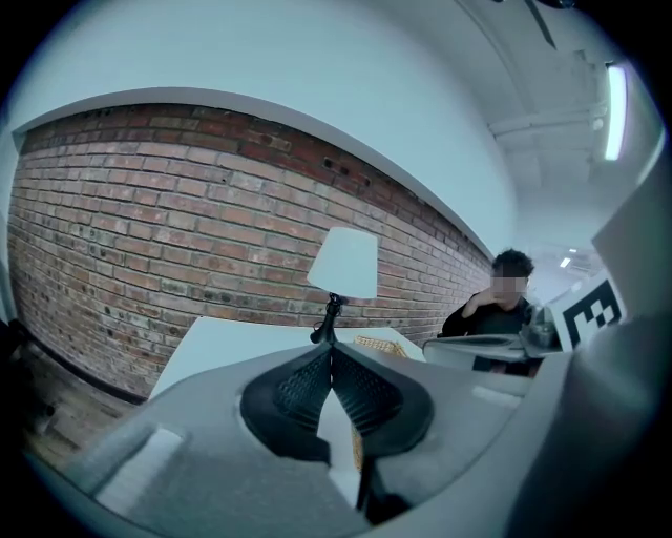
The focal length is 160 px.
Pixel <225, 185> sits 43.4 centimeters from the camera.
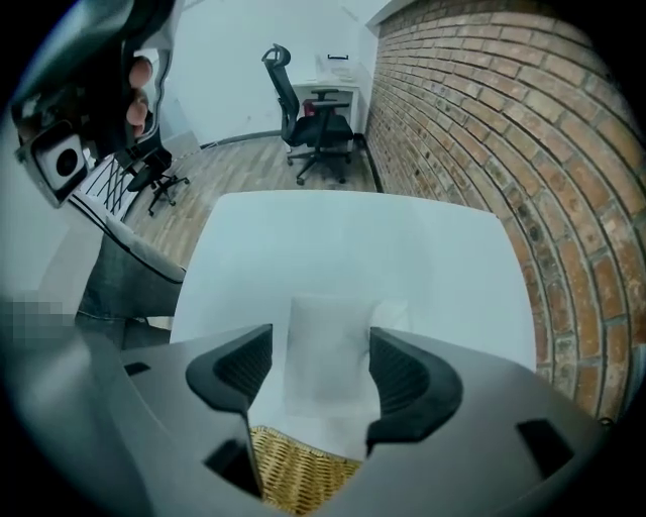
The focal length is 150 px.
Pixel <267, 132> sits 177.6 centimeters from the camera.
